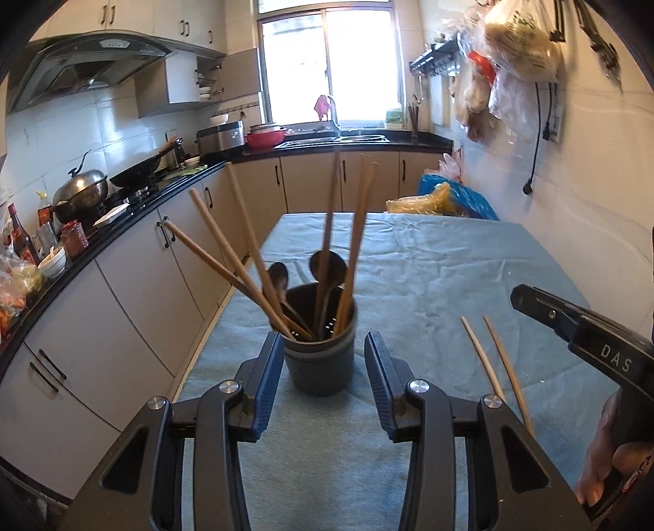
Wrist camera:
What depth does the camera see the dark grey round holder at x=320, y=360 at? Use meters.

Close to 0.209 meters.

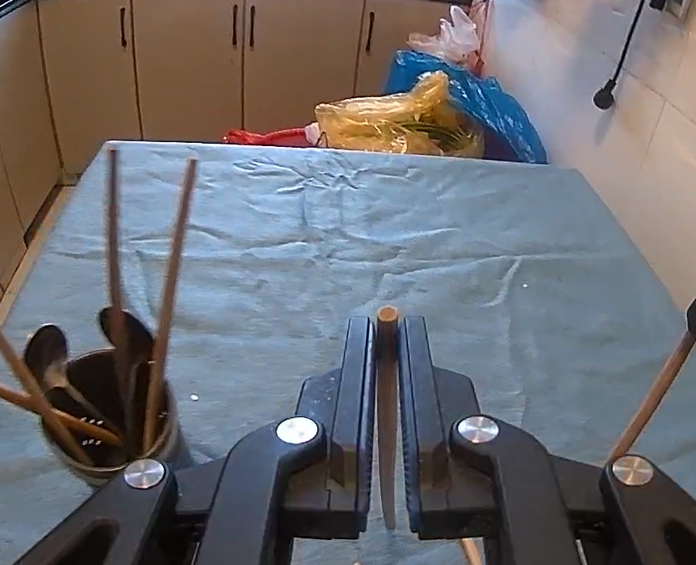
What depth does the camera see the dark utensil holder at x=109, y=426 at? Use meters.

Close to 0.275 meters.

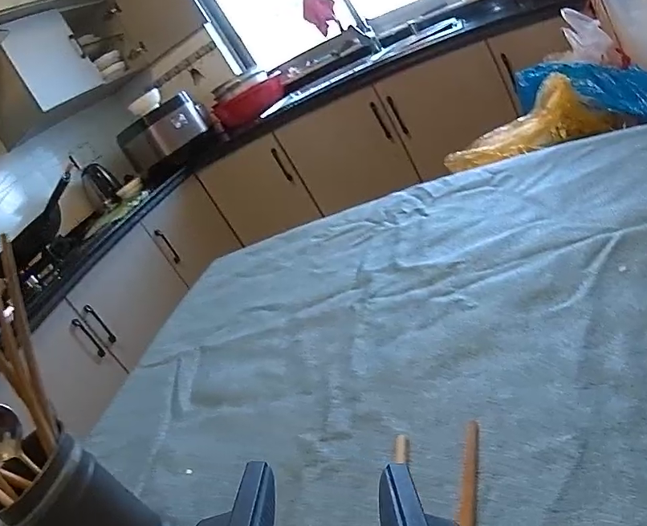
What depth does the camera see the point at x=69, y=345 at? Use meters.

Close to 1.111 meters.

